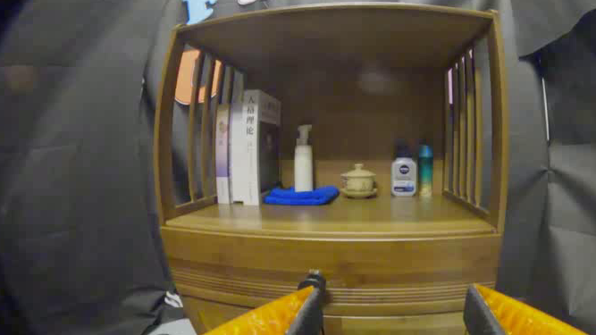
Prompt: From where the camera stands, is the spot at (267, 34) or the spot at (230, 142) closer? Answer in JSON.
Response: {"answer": "spot at (267, 34)"}

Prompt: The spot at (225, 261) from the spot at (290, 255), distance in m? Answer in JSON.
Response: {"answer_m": 0.110}

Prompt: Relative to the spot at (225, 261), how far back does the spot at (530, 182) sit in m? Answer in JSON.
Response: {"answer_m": 0.333}

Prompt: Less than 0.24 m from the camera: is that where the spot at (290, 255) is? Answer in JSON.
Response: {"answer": false}

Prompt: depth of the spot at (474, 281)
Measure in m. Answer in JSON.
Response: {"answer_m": 0.316}

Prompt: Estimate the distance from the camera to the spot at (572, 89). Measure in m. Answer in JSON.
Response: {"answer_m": 0.602}

